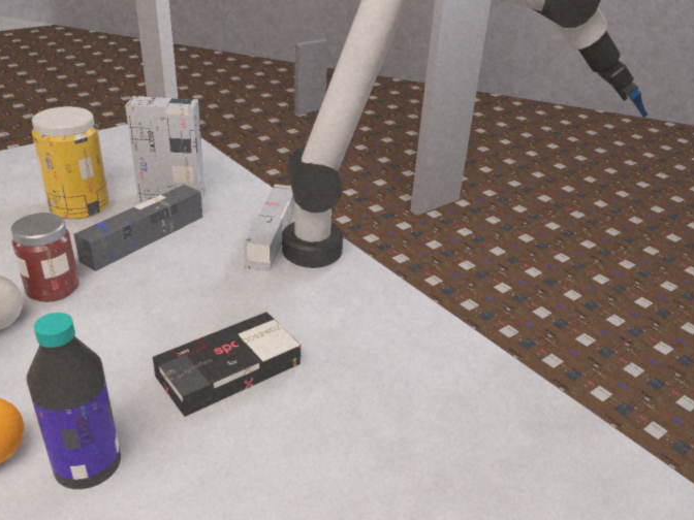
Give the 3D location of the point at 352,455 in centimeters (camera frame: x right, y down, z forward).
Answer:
(0.6, 19.6, 66.9)

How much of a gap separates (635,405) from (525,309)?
494 millimetres

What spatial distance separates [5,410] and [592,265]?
7.448ft

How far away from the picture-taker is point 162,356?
0.73m

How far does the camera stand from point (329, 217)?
0.94m

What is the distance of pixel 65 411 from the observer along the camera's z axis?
1.854ft

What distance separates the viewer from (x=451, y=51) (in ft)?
8.02

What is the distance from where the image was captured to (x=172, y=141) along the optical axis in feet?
3.34

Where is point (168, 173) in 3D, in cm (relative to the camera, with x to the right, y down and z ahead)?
(-27.9, -13.5, 104.7)

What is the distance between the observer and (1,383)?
729 mm

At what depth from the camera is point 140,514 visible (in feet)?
1.97

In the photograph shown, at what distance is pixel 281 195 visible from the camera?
1.03m

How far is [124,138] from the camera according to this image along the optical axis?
1282mm

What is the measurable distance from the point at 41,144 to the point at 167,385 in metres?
0.45

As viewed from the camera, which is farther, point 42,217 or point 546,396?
point 42,217

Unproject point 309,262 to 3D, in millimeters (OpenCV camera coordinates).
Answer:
(-53, 4, 935)

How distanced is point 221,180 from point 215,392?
534 mm

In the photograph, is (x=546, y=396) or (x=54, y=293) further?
(x=54, y=293)

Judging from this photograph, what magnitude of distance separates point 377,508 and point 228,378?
0.21 m

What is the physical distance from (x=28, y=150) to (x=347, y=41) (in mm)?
710
